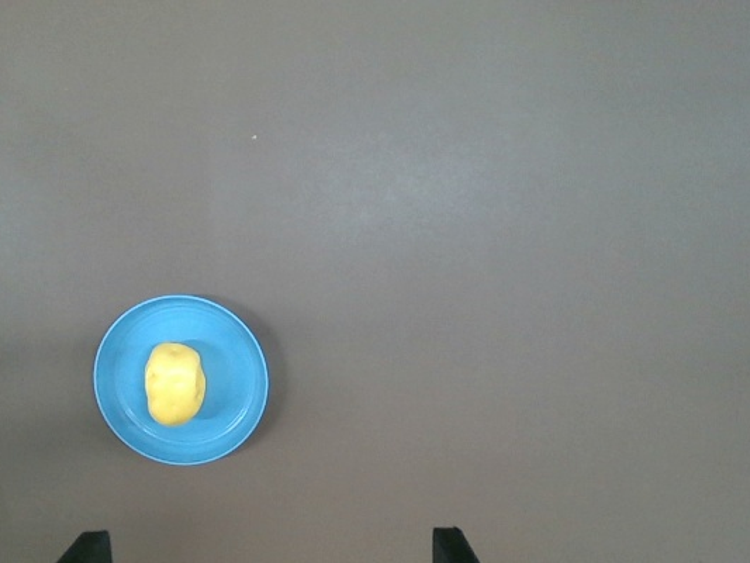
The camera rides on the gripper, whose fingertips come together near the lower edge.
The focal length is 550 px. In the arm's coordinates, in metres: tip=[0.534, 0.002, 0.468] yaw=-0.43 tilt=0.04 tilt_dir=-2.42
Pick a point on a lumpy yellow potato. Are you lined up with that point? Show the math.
Lumpy yellow potato: pixel (175, 379)
Going straight down, the gripper lands at: (303, 327)
Error right in the image ≈ -0.138 m
Error up in the image ≈ -0.047 m
Image right, in the arm's axes = (cos(yaw), sin(yaw)) = (cos(-0.43), sin(-0.43)) = (0.909, -0.417)
Image up, in the arm's axes = (-sin(yaw), cos(yaw)) = (0.417, 0.909)
Move = error right * image right + error up * image up = -0.138 * (0.909, -0.417) + (-0.047) * (0.417, 0.909) = (-0.145, 0.015) m
Goal = tip + move = (0.534, 0.002) + (-0.145, 0.015) = (0.389, 0.017) m
Length of the move = sqrt((-0.145)^2 + 0.015^2) = 0.146 m
Lined up (within 0.02 m)? 0.146 >= 0.02, so no
